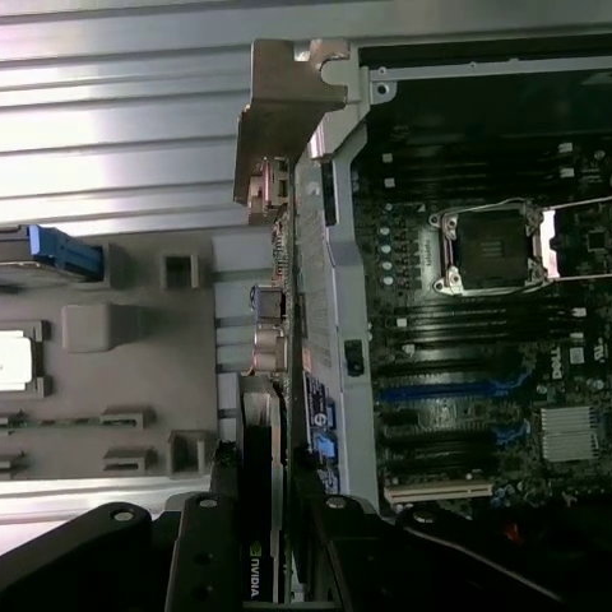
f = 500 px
The true width of the CPU socket is 3.2 inches.
The CPU socket appears at a camera distance of 16.5 inches.
